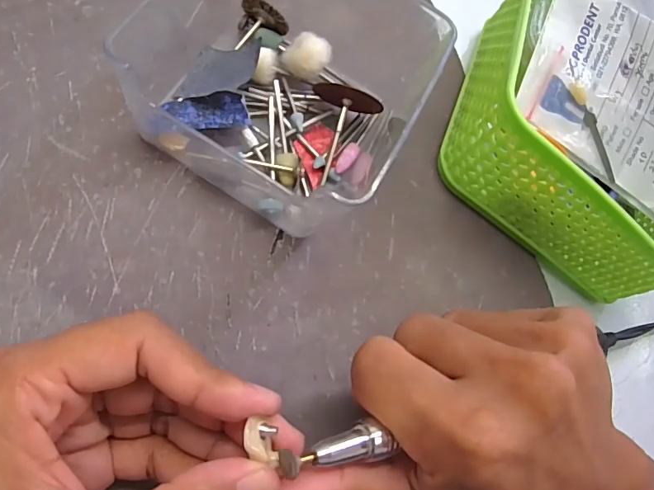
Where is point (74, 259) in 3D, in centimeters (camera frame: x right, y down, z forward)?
(-9.5, 0.5, 17.6)

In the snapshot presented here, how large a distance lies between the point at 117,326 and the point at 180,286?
6.3cm

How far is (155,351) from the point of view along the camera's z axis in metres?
0.12

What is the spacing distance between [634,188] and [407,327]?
14.4 cm

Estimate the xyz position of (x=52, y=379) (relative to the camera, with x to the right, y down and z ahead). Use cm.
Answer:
(-6.7, 3.4, 11.0)

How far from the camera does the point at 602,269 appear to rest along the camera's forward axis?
21.7 cm

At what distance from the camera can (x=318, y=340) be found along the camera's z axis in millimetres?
196

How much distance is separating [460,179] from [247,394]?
0.14m

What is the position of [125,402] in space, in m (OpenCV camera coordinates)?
(-0.058, 0.047, 0.137)

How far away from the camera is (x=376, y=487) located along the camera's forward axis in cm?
14.5

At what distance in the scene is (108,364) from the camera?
0.386 ft

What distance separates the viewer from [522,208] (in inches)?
8.40

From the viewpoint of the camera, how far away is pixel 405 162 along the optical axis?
0.747 feet

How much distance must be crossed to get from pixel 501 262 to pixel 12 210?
0.21 metres

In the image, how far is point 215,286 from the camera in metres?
0.19

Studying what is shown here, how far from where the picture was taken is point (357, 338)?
0.658ft

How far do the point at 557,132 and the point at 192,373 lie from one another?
0.19 meters
